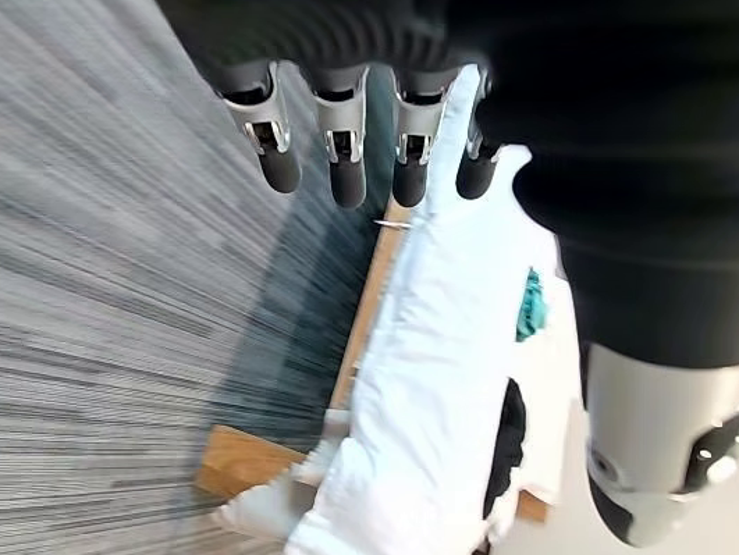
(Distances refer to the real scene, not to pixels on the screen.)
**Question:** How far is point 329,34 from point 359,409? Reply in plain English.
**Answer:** That's roughly 0.77 meters.

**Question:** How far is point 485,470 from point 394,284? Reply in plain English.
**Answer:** That's roughly 0.39 meters.

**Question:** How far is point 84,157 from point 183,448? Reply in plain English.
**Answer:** That's roughly 0.53 meters.

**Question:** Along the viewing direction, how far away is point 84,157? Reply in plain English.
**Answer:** 0.64 meters, roughly.

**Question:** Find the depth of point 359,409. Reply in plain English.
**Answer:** Somewhere near 0.79 meters.

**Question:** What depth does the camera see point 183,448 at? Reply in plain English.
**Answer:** 0.85 meters.

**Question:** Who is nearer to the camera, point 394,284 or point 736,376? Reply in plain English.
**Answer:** Point 736,376 is closer to the camera.

